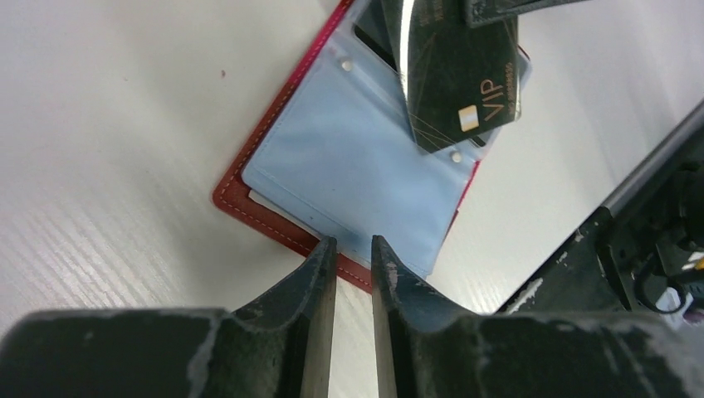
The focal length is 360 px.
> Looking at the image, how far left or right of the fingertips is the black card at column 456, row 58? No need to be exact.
right by 4 centimetres
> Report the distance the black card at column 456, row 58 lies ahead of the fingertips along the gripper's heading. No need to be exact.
6 centimetres
